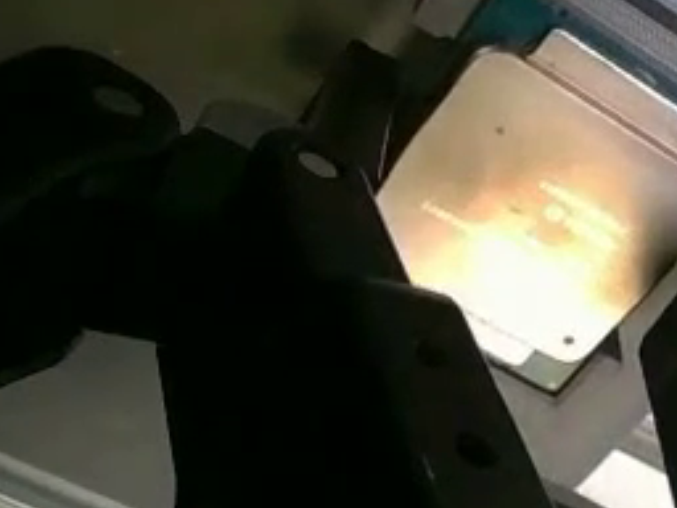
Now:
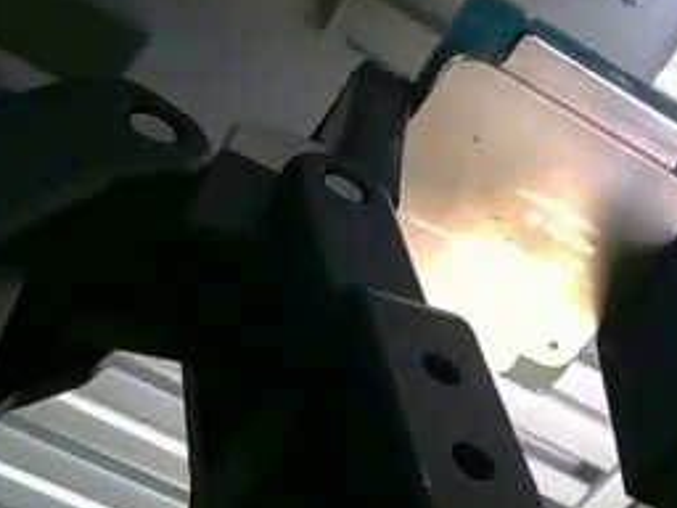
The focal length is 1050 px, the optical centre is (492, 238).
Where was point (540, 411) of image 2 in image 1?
out of view
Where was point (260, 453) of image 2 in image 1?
on the gripper
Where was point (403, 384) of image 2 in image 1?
on the gripper
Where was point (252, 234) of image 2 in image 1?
on the gripper
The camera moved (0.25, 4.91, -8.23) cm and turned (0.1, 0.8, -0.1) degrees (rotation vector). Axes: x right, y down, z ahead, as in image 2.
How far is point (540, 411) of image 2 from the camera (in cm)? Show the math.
Match in image 1: out of view, so can't triangulate
Depth ≈ 32.1 cm
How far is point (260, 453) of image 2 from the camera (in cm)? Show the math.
Match in image 1: it moves with the camera, so can't triangulate
Depth ≈ 9.0 cm
